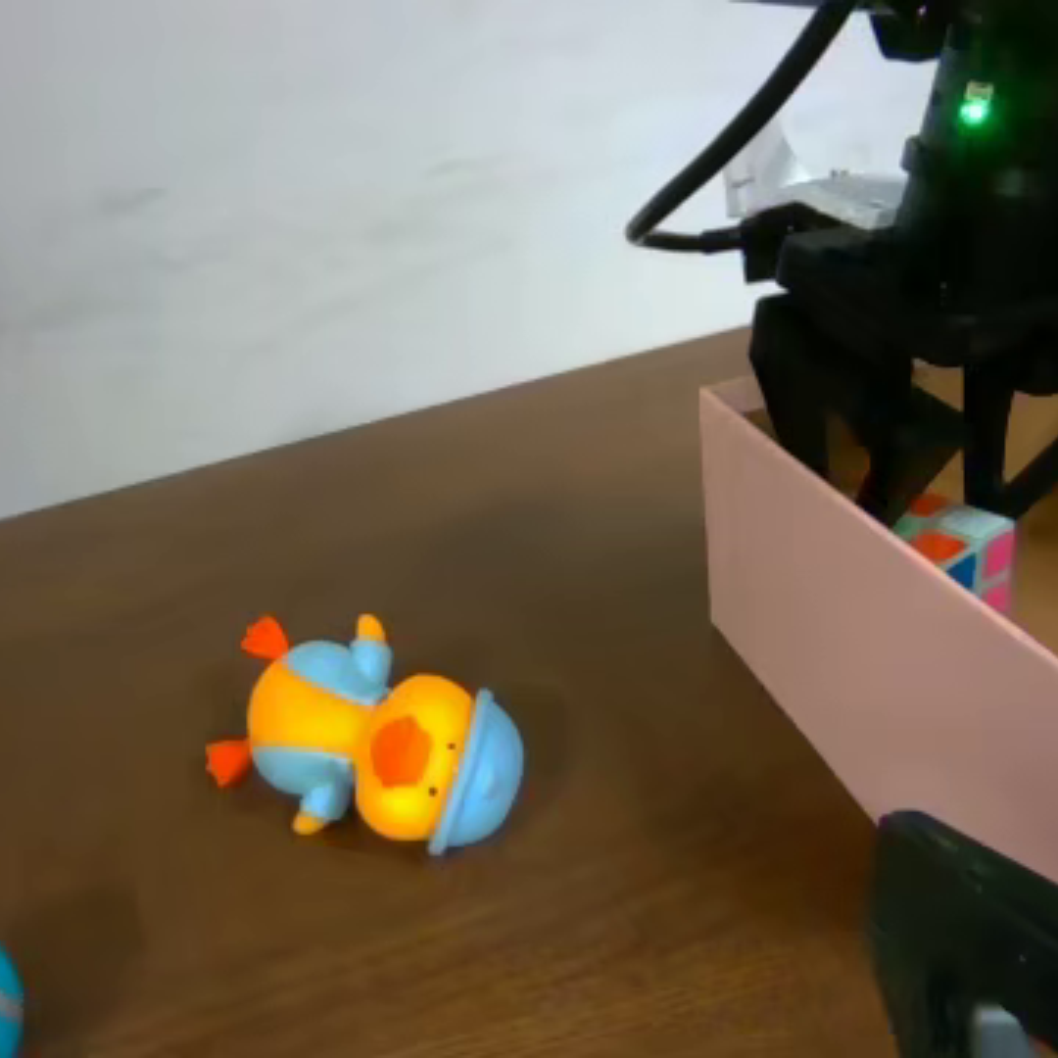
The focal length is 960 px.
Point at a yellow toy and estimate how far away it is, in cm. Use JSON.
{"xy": [407, 747], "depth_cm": 29.2}
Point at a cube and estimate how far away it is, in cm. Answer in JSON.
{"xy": [956, 533], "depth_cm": 30.4}
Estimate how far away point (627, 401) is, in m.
0.581
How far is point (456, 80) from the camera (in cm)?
54.3
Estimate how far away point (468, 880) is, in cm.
30.0
